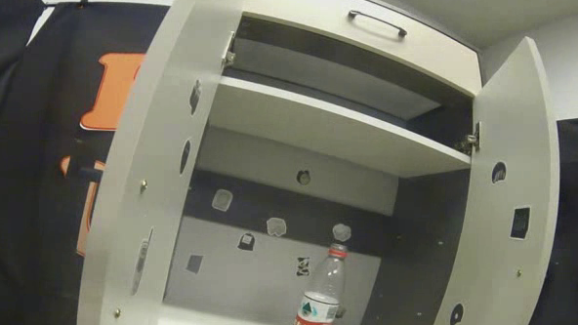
**Question:** closer to camera: the spot at pixel (405,31) or the spot at pixel (28,269)?
**Answer:** the spot at pixel (405,31)

**Question:** Looking at this photo, what's the depth of the spot at pixel (74,108)?
**Answer:** 74.5 centimetres

**Question:** which one is more distant the spot at pixel (177,44) or the spot at pixel (15,320)
**Answer:** the spot at pixel (15,320)

**Question:** How far from the camera would you say the spot at pixel (403,182) is?
**Answer:** 74.5 centimetres

**Question:** how far the spot at pixel (177,44) from the spot at pixel (28,269)
**Answer:** 90.1 centimetres

**Question:** i need the depth for the spot at pixel (109,247)
**Answer:** 13.8 centimetres

**Question:** For the log: distance between the spot at pixel (109,247) and the spot at pixel (74,108)?
**Answer:** 83.4 centimetres

